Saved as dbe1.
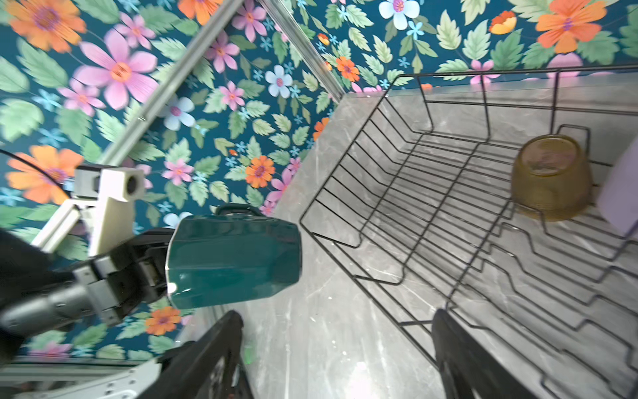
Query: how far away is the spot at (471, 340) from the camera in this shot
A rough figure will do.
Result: 3 in or so.
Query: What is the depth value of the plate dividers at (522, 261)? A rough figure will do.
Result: 11 in or so.
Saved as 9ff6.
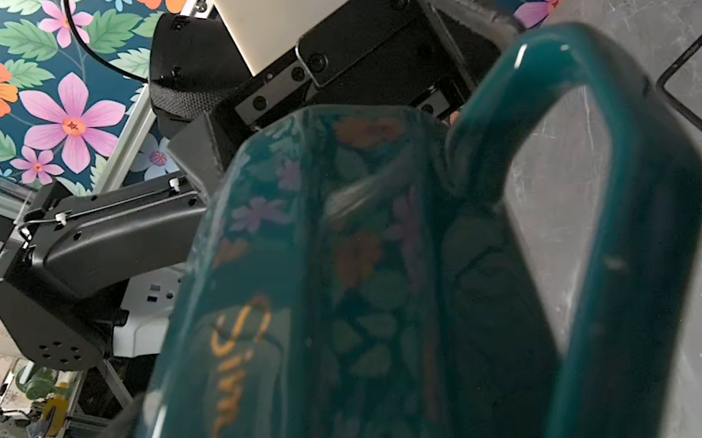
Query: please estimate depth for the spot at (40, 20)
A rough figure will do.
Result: 23 in from the camera.
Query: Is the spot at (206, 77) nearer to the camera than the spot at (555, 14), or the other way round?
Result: The spot at (206, 77) is the nearer one.
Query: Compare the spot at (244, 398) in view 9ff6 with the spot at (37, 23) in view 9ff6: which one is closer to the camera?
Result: It's the spot at (244, 398) in view 9ff6.
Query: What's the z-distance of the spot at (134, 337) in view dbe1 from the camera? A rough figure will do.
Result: The spot at (134, 337) in view dbe1 sits about 25 in away.
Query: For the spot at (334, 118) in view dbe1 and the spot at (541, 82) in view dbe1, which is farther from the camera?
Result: Probably the spot at (334, 118) in view dbe1.
